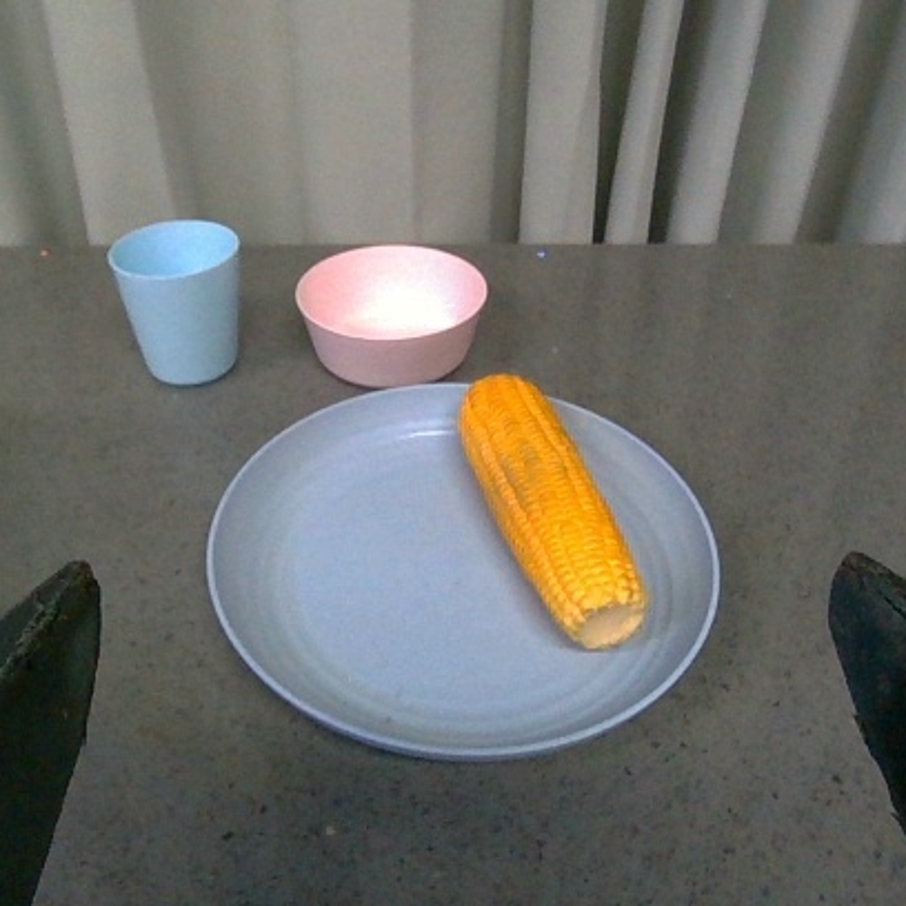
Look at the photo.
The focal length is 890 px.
> Left/right offset of the corn @ (x=549, y=502) with respect to the end effector?
0.06 m right
> How much further along its pointing direction must the tool tip go to reach the level of the corn @ (x=549, y=502)?
0.23 m
